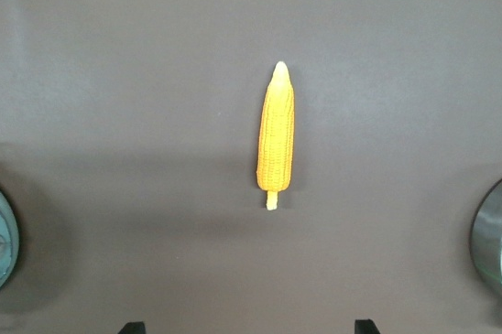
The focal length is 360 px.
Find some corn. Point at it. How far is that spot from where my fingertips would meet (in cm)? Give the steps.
Where the fingertips would meet: at (251, 325), depth ≈ 16.4 cm
Corn: at (278, 135), depth ≈ 49.0 cm
Ahead = object depth − fingertip depth = 49.0 − 16.4 = 32.6 cm
Right of the fingertips ≈ 1.5 cm
Down from the fingertips ≈ -14.3 cm
Total distance = √(ahead² + right² + down²) = √(32.6² + 1.5² + (-14.3)²) = 35.6 cm
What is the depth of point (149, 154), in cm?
54.1
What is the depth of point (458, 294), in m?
0.572
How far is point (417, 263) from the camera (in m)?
0.563
